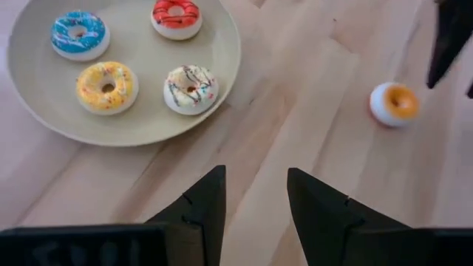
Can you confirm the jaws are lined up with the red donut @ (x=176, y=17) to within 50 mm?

nope

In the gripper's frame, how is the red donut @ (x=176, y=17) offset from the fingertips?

75 mm left, 86 mm up, 174 mm forward

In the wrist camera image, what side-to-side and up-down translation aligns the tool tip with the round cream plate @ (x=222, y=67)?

27 mm left, 37 mm up

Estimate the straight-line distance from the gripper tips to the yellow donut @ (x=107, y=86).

187 mm

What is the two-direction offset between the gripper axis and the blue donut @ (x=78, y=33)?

163 mm left, 70 mm up

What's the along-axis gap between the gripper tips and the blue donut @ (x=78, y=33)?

147 mm

